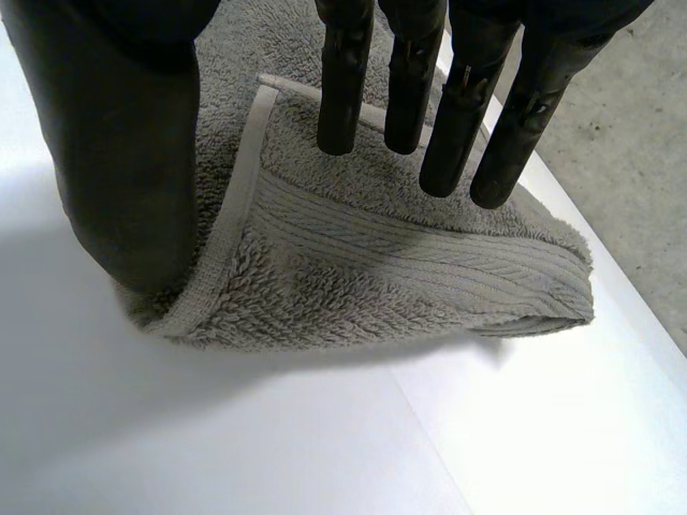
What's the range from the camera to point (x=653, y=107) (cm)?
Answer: 52.1 cm from the camera.
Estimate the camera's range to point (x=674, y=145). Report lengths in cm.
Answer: Depth: 51.6 cm.
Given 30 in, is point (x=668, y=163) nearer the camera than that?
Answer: yes
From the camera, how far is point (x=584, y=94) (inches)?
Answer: It's roughly 22.1 in from the lens.
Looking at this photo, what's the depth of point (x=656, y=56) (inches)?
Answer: Roughly 20.1 in from the viewpoint.
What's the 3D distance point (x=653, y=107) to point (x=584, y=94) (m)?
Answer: The distance is about 0.081 m.
